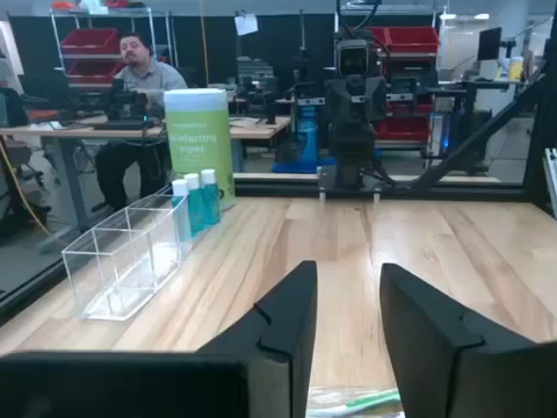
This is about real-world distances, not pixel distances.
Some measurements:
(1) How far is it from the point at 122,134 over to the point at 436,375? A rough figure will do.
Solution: Approximately 232 centimetres.
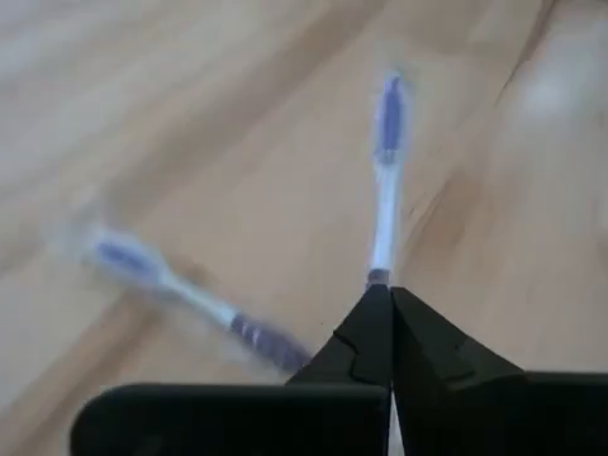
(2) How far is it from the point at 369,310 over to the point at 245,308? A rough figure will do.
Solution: Approximately 10 centimetres.
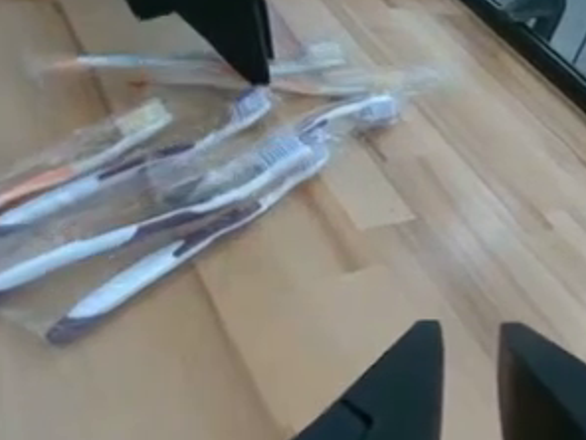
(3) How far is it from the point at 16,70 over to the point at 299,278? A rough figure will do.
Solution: Approximately 20 centimetres.
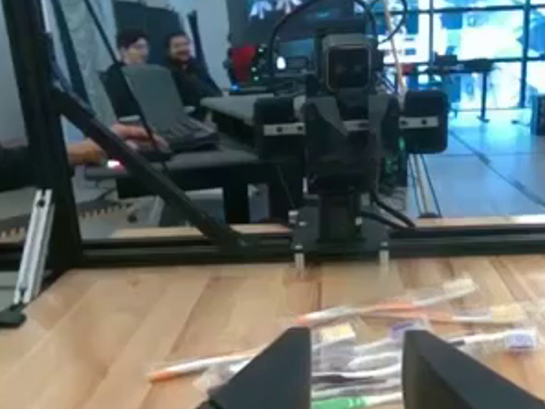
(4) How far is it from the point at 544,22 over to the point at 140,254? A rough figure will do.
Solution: Approximately 519 centimetres.
